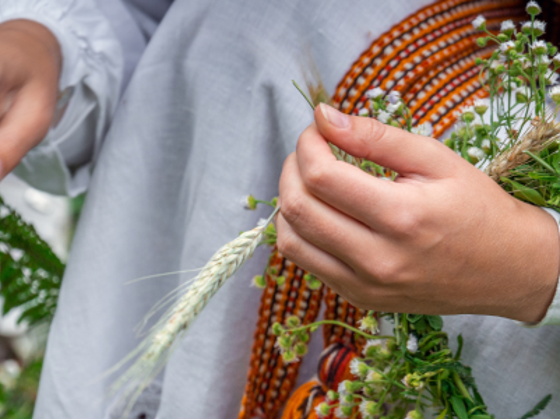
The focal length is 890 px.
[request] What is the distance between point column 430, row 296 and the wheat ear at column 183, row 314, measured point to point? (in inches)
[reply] I'd say 4.7 in.
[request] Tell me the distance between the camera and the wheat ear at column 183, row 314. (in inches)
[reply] That's 15.9 in.
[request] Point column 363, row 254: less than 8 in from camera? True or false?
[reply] False.
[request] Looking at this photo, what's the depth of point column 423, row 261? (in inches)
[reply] Depth: 16.4 in.
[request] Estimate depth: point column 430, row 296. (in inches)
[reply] Depth: 17.0 in.
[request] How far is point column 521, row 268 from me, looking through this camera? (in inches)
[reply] Roughly 17.2 in.
